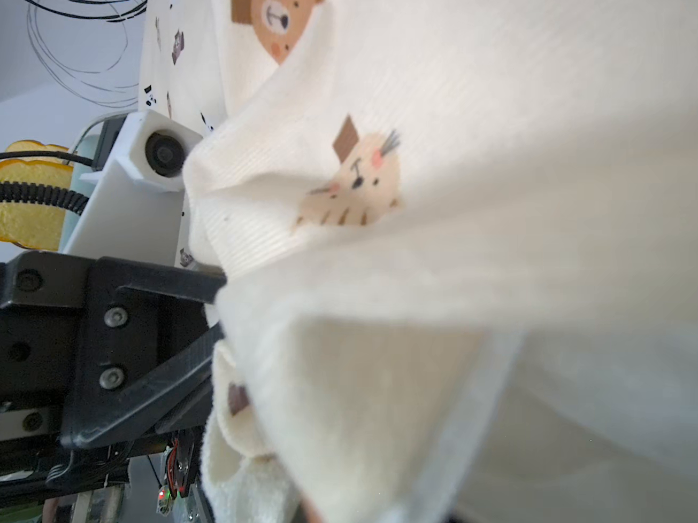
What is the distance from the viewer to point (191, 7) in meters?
0.304

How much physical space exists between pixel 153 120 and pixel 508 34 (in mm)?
175

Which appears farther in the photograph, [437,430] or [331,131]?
[331,131]

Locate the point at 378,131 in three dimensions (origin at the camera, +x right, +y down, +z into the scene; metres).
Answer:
(0.008, -0.030, 0.087)

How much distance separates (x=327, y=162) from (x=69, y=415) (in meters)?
0.136

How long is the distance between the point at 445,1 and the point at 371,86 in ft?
0.082

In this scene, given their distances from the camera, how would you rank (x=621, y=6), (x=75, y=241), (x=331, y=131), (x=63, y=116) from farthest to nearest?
1. (x=63, y=116)
2. (x=75, y=241)
3. (x=331, y=131)
4. (x=621, y=6)

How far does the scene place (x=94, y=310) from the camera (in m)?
0.153

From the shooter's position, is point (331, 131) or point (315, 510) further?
point (331, 131)

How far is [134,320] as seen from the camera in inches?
6.14

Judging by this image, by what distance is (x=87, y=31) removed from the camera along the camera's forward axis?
25.20 inches

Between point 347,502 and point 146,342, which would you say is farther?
point 146,342

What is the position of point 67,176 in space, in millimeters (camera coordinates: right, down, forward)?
(-364, -105, 501)

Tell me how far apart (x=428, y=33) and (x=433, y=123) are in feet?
0.054

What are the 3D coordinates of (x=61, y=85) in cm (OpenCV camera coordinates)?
(-47.7, -27.7, 63.8)

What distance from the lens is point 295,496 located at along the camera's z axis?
100mm

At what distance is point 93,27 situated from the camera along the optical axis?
64.3cm

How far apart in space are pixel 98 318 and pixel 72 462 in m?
0.057

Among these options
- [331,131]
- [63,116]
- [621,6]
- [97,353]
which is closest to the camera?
[621,6]

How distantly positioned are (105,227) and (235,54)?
0.102 metres

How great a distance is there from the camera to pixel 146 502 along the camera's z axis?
1.991ft

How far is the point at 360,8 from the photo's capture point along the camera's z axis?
8.5 cm

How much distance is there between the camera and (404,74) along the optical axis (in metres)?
0.077
